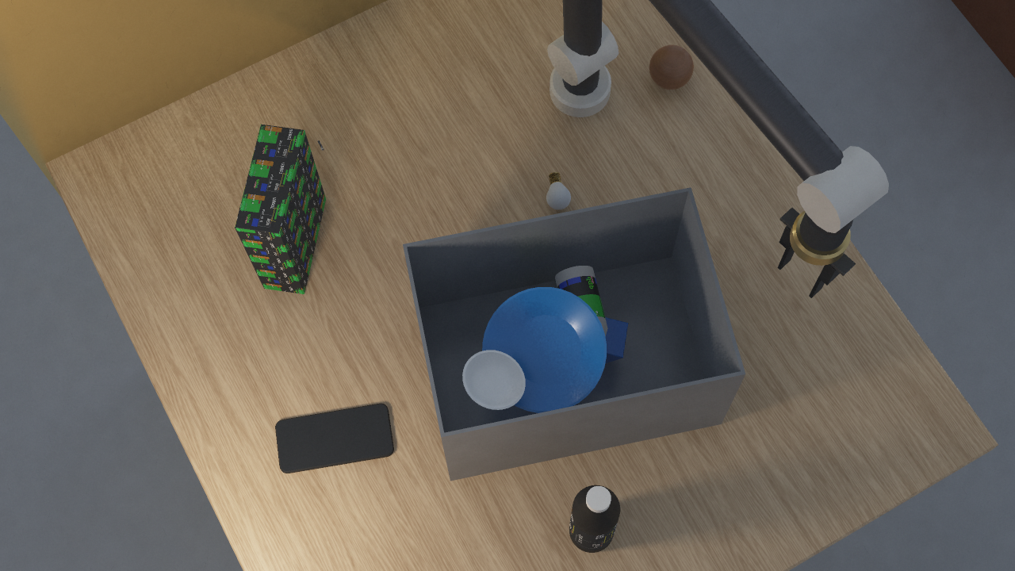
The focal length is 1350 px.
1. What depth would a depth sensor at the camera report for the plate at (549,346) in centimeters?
About 174 cm
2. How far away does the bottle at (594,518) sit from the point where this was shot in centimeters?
About 165 cm
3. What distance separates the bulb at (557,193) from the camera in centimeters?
About 195 cm
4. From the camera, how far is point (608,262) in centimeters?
About 192 cm
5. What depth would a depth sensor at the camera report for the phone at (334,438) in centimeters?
About 185 cm
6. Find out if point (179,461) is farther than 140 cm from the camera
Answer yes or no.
Yes
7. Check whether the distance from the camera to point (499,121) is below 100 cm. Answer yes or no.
No
